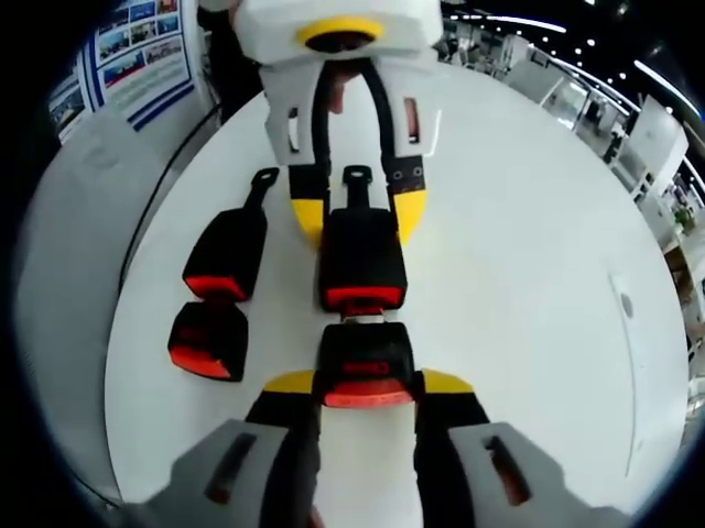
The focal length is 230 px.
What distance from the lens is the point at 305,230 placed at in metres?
0.154

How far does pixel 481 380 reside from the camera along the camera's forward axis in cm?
12.6

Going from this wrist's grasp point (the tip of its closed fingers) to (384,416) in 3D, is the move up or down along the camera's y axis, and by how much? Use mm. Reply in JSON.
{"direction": "down", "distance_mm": 24}

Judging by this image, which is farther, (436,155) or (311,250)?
(436,155)

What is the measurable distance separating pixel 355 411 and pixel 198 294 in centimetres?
13.0

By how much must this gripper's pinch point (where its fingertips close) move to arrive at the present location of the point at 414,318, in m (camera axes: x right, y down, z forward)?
(0.032, -0.030, 0.024)

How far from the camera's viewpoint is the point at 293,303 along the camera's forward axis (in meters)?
0.153

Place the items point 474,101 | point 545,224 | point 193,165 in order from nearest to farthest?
point 545,224 < point 193,165 < point 474,101

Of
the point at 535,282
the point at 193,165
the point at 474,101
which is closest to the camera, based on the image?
the point at 535,282

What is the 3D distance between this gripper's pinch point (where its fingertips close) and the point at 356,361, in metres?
0.025

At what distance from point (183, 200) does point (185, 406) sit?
0.226m

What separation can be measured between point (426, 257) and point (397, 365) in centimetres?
9.4

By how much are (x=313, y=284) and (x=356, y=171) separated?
0.130 meters

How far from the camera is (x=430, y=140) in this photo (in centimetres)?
11.0

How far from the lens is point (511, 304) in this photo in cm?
15.5

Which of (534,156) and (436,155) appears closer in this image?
(436,155)

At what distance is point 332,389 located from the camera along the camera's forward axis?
0.101 metres

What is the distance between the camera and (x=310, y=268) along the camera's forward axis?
167 millimetres

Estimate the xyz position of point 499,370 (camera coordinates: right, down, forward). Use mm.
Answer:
(96, 69, 129)

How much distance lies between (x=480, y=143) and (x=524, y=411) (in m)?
0.357

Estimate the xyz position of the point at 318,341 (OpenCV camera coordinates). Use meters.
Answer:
(-0.025, 0.045, 0.140)

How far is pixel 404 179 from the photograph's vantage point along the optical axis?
0.421 ft

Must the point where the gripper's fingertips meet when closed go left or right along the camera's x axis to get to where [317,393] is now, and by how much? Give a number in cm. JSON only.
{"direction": "left", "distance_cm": 2.2}

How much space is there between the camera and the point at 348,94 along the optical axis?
38.8cm

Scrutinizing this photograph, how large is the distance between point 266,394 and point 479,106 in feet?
2.202

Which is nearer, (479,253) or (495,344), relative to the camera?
(495,344)

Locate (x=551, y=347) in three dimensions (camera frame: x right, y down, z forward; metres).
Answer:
(0.156, 0.063, 0.134)
